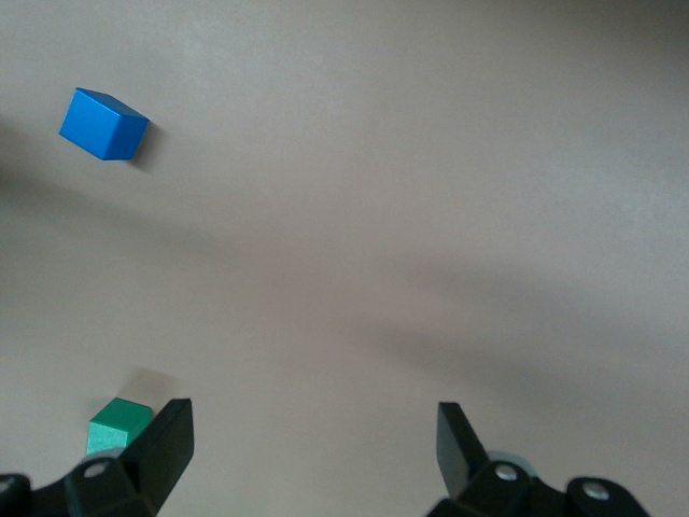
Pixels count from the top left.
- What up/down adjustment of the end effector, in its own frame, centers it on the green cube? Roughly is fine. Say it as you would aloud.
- Down: seventeen centimetres
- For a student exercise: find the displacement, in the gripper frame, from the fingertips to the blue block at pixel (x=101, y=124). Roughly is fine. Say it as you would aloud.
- Left: twenty-two centimetres, up: sixteen centimetres, forward: twenty-five centimetres
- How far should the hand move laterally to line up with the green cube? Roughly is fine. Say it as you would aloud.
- Left: twenty-six centimetres
